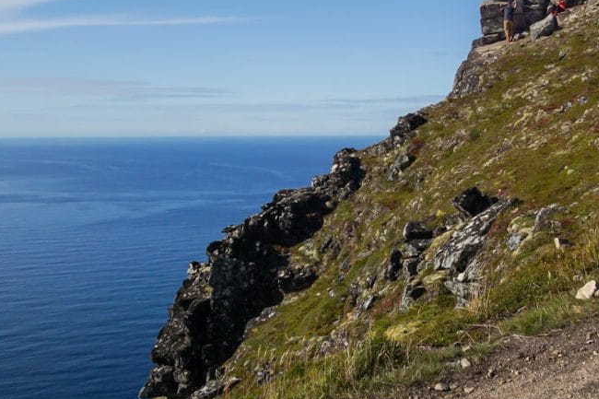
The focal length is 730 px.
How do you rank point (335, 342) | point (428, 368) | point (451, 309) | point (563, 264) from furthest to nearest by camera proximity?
point (335, 342), point (451, 309), point (563, 264), point (428, 368)

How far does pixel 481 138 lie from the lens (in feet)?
170

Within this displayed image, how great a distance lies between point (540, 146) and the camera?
43.2 meters

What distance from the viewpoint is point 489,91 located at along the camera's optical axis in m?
59.1

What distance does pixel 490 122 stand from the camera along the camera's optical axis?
5338cm

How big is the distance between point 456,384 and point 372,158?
5419cm

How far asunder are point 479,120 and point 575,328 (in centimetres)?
4209

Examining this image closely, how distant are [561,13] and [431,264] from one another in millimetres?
44034

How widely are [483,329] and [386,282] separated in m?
23.0

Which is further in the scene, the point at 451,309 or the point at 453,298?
the point at 453,298

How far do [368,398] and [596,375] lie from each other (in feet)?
12.5

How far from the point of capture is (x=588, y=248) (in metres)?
18.9

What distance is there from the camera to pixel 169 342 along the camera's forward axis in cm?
5443

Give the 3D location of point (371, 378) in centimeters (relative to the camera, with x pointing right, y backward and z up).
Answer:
(134, -1364, -319)

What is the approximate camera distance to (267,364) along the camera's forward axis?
4081 cm

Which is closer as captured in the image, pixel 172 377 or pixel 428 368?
pixel 428 368

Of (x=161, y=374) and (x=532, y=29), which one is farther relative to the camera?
(x=532, y=29)

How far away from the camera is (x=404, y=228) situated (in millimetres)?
43985

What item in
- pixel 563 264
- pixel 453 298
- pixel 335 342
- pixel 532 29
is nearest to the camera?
pixel 563 264

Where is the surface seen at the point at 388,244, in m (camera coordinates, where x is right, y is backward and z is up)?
(5.64, -46.15, -2.72)

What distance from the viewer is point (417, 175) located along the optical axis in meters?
54.1

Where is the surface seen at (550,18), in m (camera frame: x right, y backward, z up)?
(23.13, -64.88, 16.59)

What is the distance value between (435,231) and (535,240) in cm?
1527
